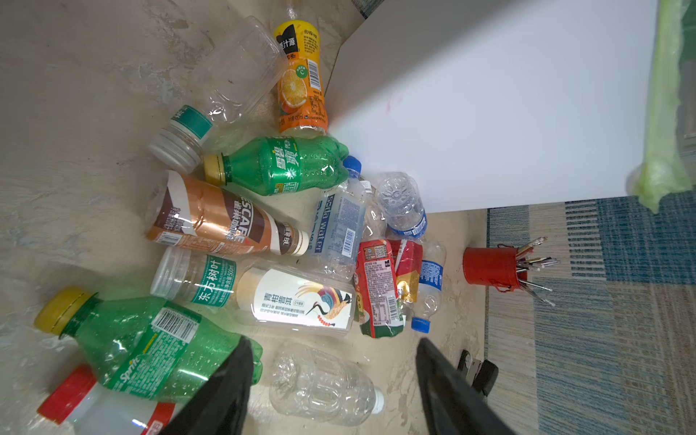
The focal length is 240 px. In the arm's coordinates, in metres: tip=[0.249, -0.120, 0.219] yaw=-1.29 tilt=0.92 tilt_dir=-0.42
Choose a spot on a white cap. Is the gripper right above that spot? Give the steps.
White cap: at (378, 401)
Where the gripper would land: (211, 302)
Offset right in the picture ≈ 0.219 m
Offset up in the picture ≈ -0.140 m
Picture right, in the arm's axes = (cos(yaw), sin(yaw)) = (cos(-1.29), sin(-1.29)) = (0.277, -0.961)
Picture up, in the arm's axes = (-sin(yaw), cos(yaw)) = (0.961, 0.277)
Move = offset right × picture right + offset up × picture up = 0.219 × (0.277, -0.961) + (-0.140) × (0.961, 0.277) = (-0.074, -0.249) m
Goal = tip + move = (0.249, -0.120) + (-0.074, -0.249) = (0.175, -0.369) m
Distance to move = √((-0.074)² + (-0.249)²) = 0.260 m
Lined up (within 0.02 m)? 0.260 ≥ 0.02, so no
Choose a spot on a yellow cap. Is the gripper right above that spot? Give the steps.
Yellow cap: at (62, 310)
Where the gripper would land: (211, 302)
Offset right in the picture ≈ -0.091 m
Offset up in the picture ≈ 0.001 m
Picture right, in the arm's axes = (cos(yaw), sin(yaw)) = (cos(-1.29), sin(-1.29)) = (0.277, -0.961)
Picture up, in the arm's axes = (-sin(yaw), cos(yaw)) = (0.961, 0.277)
Move = offset right × picture right + offset up × picture up = -0.091 × (0.277, -0.961) + 0.001 × (0.961, 0.277) = (-0.024, 0.088) m
Goal = tip + move = (0.249, -0.120) + (-0.024, 0.088) = (0.225, -0.032) m
Distance to move = √((-0.024)² + 0.088²) = 0.091 m
Lined up (within 0.02 m)? 0.091 ≥ 0.02, so no
